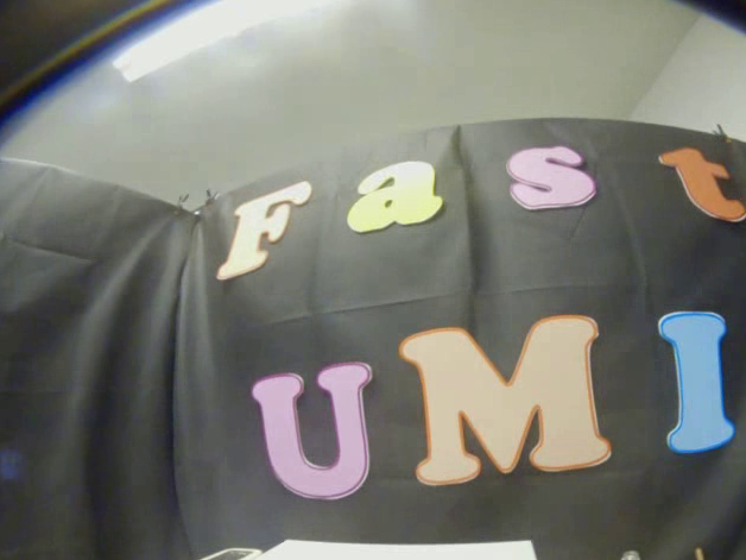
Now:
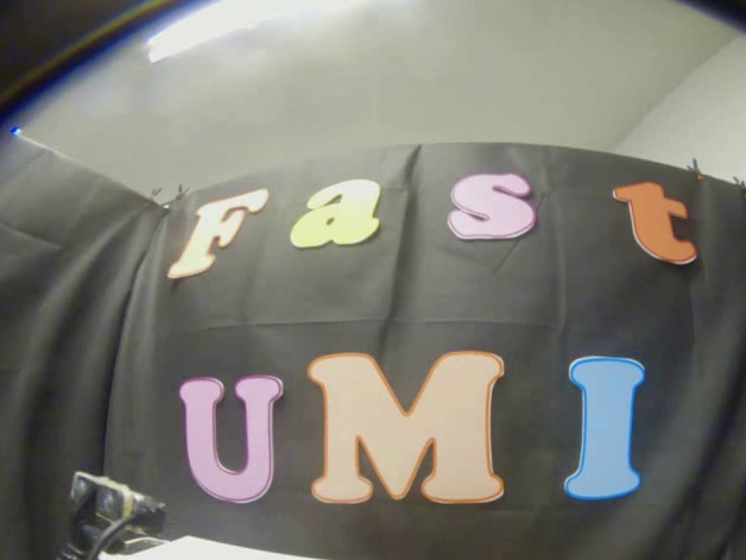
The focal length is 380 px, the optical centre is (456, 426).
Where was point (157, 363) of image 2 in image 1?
[220, 366]
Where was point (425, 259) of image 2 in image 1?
[497, 231]
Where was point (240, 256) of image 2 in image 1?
[296, 247]
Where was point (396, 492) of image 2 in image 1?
[504, 466]
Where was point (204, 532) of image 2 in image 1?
[302, 533]
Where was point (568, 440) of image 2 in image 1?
[666, 395]
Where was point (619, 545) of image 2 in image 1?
[722, 495]
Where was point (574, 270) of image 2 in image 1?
[642, 232]
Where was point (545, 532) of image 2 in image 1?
[654, 490]
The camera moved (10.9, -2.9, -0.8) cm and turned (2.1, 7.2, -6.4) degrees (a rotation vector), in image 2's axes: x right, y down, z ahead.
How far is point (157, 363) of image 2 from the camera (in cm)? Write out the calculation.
Same point in image 1: (220, 366)
Lens distortion: too large to triangulate
Depth ≈ 73.2 cm
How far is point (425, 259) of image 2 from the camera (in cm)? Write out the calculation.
Same point in image 1: (497, 231)
Lens distortion: too large to triangulate
Depth ≈ 71.3 cm
